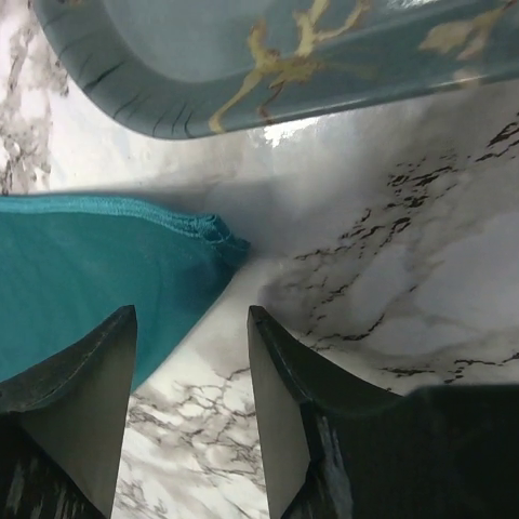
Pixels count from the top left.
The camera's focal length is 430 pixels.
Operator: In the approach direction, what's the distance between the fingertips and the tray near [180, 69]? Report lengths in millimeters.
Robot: 36 mm
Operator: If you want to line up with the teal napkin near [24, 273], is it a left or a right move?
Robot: Left
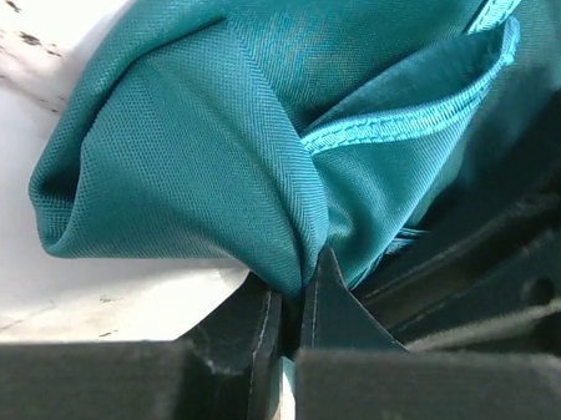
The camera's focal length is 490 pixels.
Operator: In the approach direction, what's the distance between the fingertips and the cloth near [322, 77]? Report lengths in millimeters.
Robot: 14 mm
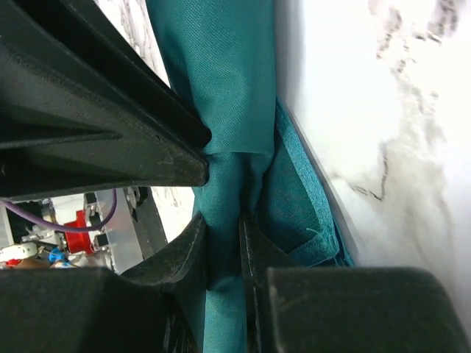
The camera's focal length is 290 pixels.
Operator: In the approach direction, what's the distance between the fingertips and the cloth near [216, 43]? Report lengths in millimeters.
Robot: 21 mm
